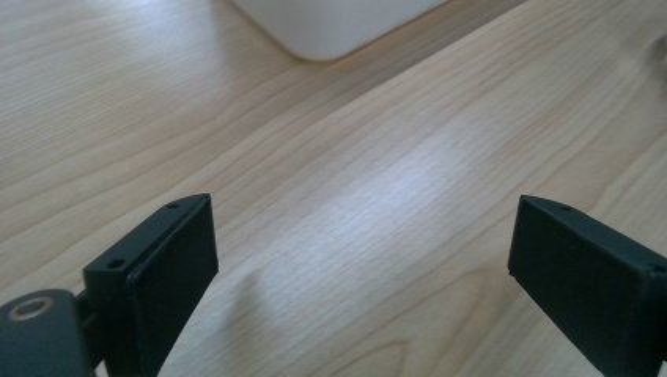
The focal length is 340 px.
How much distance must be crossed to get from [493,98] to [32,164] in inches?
8.47

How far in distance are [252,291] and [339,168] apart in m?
0.06

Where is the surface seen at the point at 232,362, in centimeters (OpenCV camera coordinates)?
(-3.3, 5.6, 10.9)

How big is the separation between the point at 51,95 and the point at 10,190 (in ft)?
0.18

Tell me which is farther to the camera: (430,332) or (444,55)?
(444,55)

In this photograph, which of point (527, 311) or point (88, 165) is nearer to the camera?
point (527, 311)

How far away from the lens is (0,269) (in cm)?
12.6

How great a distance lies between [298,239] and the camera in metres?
0.13

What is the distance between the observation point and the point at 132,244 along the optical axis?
0.07m

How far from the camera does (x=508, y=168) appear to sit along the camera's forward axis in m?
0.15

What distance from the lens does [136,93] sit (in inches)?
6.70

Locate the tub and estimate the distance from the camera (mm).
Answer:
(339, 24), 152 mm

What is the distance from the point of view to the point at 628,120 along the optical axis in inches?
6.35

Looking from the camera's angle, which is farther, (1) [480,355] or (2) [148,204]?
(2) [148,204]

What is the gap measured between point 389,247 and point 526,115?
97 millimetres

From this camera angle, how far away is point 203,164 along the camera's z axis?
149mm

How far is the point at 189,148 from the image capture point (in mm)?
153

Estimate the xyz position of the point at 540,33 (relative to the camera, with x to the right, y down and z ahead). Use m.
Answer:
(0.119, -0.089, 0.194)
